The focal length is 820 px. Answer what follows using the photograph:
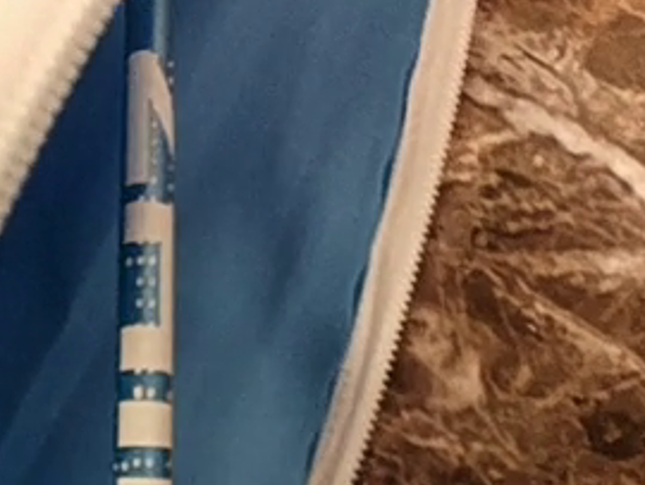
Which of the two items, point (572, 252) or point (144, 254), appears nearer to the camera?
point (144, 254)

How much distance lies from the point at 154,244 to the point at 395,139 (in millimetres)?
66

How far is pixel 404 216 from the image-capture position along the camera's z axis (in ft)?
0.478

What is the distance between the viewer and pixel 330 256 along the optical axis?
146 mm

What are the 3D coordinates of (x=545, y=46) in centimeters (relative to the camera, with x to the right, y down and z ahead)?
(4.3, -3.7, 15.2)

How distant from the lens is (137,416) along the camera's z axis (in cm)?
8.9

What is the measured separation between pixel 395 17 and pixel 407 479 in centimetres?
8.6

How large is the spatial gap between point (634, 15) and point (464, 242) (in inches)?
2.22

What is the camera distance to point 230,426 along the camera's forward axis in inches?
5.51

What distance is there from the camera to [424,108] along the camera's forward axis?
15.1cm

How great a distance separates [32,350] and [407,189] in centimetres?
7.2

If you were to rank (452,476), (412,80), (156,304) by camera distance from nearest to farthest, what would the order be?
(156,304) < (452,476) < (412,80)

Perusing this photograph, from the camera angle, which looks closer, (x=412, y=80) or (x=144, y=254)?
(x=144, y=254)

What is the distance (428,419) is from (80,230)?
0.222ft

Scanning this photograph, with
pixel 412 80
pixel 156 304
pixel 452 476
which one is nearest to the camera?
pixel 156 304

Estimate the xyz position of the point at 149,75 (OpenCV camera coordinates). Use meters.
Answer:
(-0.022, -0.022, 0.103)

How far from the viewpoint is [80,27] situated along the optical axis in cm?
6.9

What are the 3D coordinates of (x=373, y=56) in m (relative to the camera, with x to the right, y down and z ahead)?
(0.011, -0.036, 0.156)

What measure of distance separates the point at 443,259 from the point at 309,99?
0.040 metres

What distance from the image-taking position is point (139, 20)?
0.106 meters

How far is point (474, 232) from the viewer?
14.3 cm

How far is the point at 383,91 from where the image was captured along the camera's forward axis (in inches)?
6.02

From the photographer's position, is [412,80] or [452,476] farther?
[412,80]
